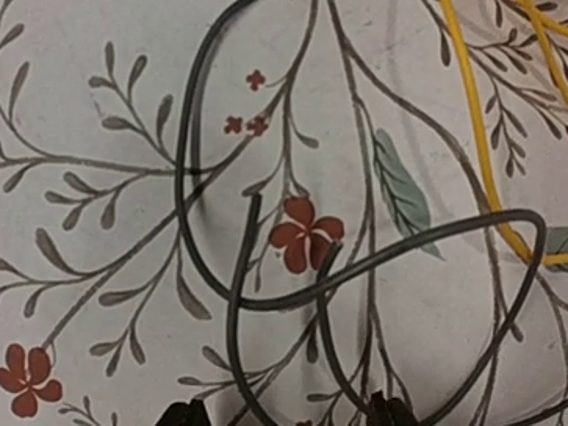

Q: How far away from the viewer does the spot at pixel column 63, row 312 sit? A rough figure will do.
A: 111mm
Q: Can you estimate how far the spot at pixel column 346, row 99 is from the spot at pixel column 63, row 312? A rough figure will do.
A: 78mm
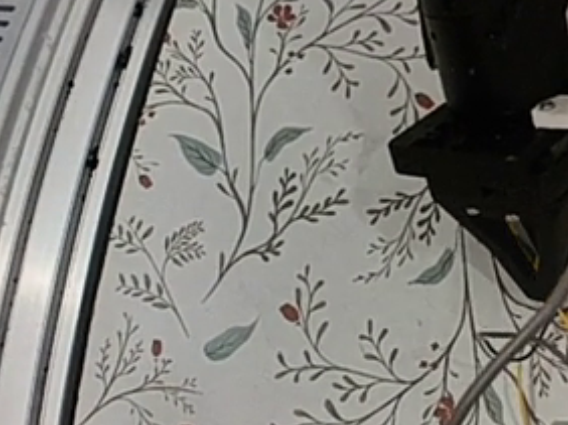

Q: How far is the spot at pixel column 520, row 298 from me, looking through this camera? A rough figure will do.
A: 326mm
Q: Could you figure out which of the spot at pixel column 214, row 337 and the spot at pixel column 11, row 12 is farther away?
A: the spot at pixel column 11, row 12
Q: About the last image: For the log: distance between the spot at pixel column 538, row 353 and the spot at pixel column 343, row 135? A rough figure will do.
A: 151mm
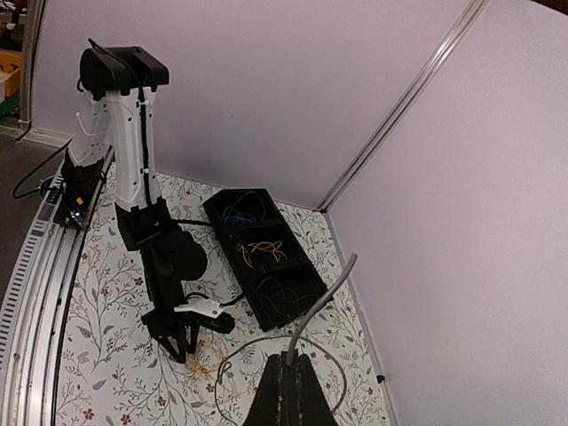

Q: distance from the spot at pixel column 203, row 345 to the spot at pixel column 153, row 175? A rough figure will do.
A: 340mm
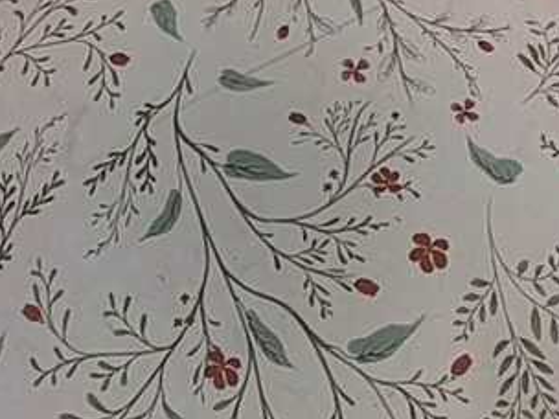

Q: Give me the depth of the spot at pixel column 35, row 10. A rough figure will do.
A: 331mm
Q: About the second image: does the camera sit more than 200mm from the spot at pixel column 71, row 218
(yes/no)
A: yes
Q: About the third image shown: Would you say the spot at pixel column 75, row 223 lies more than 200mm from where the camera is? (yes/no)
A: yes
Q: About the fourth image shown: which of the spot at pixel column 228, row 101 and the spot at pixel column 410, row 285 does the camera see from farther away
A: the spot at pixel column 228, row 101
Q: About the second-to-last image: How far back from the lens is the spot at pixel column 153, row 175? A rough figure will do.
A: 416mm
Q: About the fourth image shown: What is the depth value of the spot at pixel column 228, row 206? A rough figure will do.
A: 270mm
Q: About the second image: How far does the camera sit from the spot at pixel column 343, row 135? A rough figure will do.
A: 360mm
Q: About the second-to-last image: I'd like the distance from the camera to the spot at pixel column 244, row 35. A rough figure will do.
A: 630mm
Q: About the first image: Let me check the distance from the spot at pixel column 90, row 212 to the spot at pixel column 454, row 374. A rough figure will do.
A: 87mm
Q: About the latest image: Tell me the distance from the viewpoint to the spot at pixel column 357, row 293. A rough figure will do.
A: 249mm
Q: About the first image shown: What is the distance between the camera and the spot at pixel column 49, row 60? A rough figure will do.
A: 110mm
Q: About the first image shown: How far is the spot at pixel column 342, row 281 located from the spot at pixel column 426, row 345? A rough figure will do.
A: 23mm
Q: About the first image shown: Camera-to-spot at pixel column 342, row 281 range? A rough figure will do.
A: 110mm
